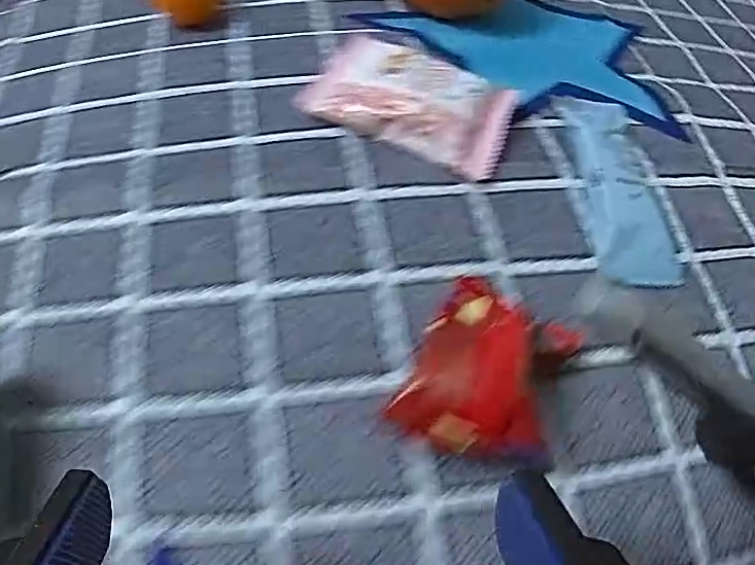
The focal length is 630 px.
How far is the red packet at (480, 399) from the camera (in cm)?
17.9
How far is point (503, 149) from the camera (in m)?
0.25
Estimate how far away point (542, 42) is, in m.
0.29
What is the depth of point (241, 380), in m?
0.19
